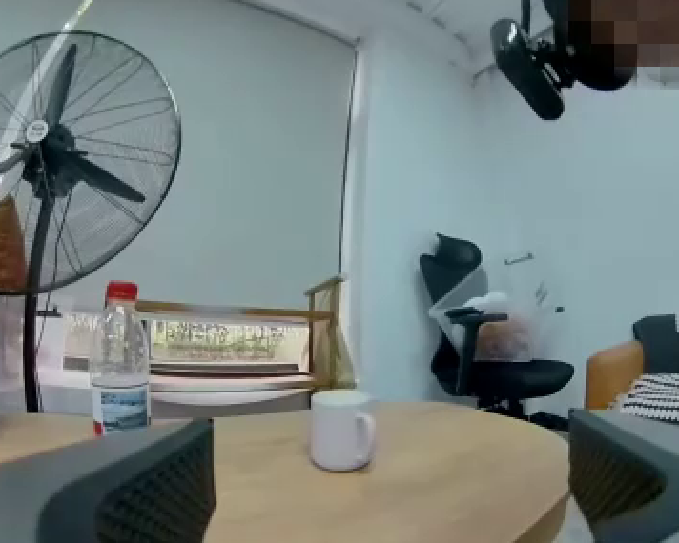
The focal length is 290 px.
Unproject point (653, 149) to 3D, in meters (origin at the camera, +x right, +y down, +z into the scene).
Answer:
(1.580, -0.683, 0.890)

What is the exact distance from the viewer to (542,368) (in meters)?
0.931

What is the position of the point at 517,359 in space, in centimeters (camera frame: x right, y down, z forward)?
(69.8, 35.4, 97.1)

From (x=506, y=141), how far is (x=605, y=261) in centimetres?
116.1

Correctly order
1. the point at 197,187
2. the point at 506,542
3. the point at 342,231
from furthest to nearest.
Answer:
the point at 342,231, the point at 197,187, the point at 506,542

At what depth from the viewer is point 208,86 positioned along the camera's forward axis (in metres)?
1.353

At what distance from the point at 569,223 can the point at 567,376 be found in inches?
36.68

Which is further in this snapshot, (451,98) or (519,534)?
(451,98)

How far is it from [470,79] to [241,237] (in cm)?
222.7

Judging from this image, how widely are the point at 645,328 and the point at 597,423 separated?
60.90 inches

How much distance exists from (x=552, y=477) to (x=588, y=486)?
283 mm

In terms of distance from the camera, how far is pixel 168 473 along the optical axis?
3.36 inches

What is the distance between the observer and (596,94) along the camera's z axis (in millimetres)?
1177

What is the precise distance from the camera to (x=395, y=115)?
1571 mm

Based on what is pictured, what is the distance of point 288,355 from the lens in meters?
1.439

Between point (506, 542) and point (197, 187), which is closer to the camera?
point (506, 542)

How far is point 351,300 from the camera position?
4.552 ft

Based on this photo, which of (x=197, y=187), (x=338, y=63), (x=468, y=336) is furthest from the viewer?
(x=338, y=63)

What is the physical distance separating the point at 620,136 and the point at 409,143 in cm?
125.2

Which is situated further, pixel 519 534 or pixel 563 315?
pixel 563 315

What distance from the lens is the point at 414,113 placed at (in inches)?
64.68

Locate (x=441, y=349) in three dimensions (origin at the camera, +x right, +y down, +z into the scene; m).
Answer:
(0.462, 0.365, 1.239)

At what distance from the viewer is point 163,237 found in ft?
3.894
